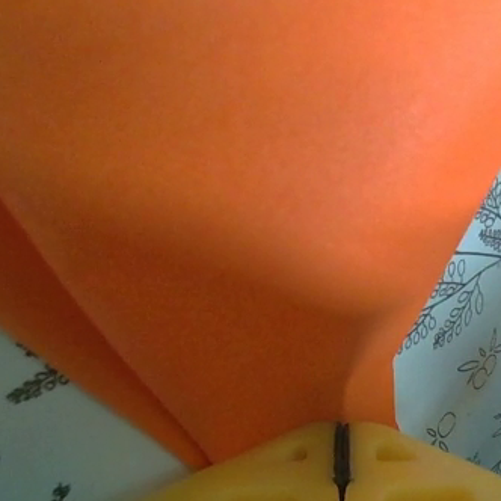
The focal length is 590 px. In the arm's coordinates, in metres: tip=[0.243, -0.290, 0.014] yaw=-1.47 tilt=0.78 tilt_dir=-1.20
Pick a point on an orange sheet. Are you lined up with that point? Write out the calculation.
Orange sheet: pixel (190, 121)
Where the gripper would land if lowered vertically: (327, 444)
Offset right in the image ≈ -0.022 m
Offset up in the image ≈ 0.053 m
Image right, in the arm's axes = (cos(yaw), sin(yaw)) = (cos(-1.47), sin(-1.47)) = (0.101, -0.995)
Image up, in the arm's axes = (-sin(yaw), cos(yaw)) = (0.995, 0.101)
Move = offset right * image right + offset up * image up = -0.022 * (0.101, -0.995) + 0.053 * (0.995, 0.101) = (0.051, 0.027) m
Goal = tip + move = (0.243, -0.290) + (0.051, 0.027) = (0.294, -0.263) m
Distance to move = sqrt(0.051^2 + 0.027^2) = 0.058 m
Lined up (within 0.02 m)? 0.058 >= 0.02, so no
